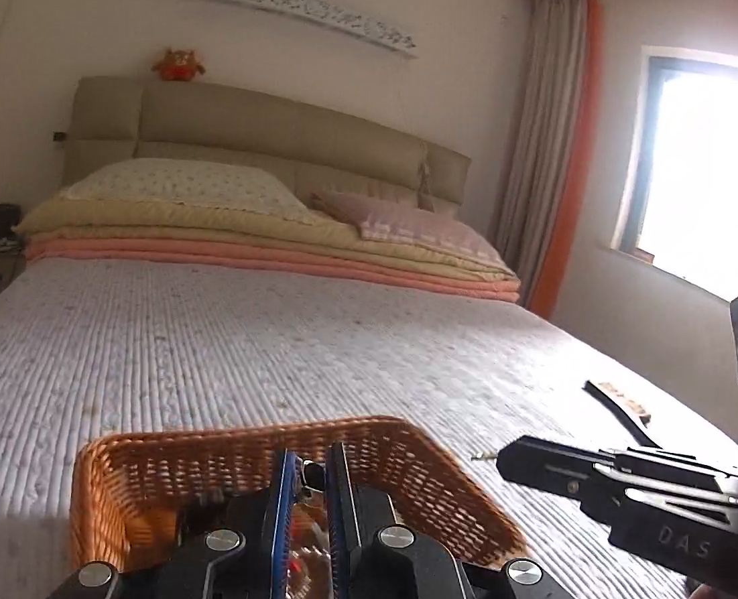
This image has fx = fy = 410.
### Which lies at a shorter distance from the camera: the surface at (145, 378) or the surface at (380, 386)?
The surface at (145, 378).

### the depth at the surface at (627, 399)? Don't use digits.
Seventy-nine centimetres.

### what depth is the surface at (532, 291) at
Don't use digits.
Two hundred sixteen centimetres.

### please estimate depth for the surface at (236, 93)
Don't use digits.
One hundred fifty centimetres.

### Looking at this photo, what's the depth of the surface at (651, 268)? Don't use digits.
One hundred sixty-eight centimetres.

### Find the distance between the surface at (470, 229) and the camera. Don't use digits.
One hundred sixty-eight centimetres.

